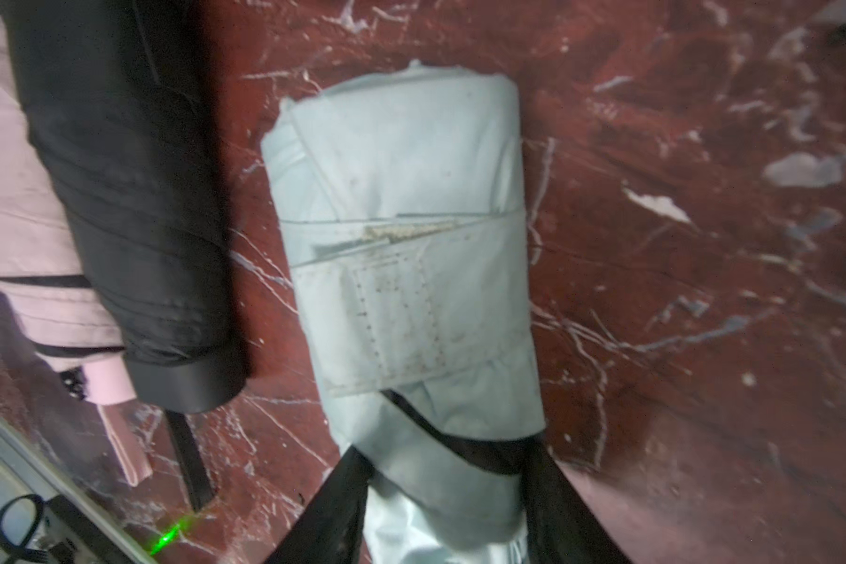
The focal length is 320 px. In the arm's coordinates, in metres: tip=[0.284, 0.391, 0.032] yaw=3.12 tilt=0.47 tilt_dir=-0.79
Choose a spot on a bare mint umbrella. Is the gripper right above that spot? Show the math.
Bare mint umbrella: pixel (405, 245)
Spot straight below the gripper: (465, 421)
Error right in the image ≈ -0.007 m
Error up in the image ≈ 0.060 m
Image right, in the arm's axes = (cos(yaw), sin(yaw)) = (cos(3.12), sin(3.12)) = (-1.000, 0.022)
Image up, in the arm's axes = (-sin(yaw), cos(yaw)) = (-0.022, -1.000)
Move = error right × image right + error up × image up = -0.007 × (-1.000, 0.022) + 0.060 × (-0.022, -1.000) = (0.006, -0.060) m
New position = tip + move = (0.284, 0.391) + (0.006, -0.060) = (0.290, 0.331) m
Length of the move = √(0.006² + (-0.060)²) = 0.060 m
Lined up (within 0.02 m)? 0.060 ≥ 0.02, so no
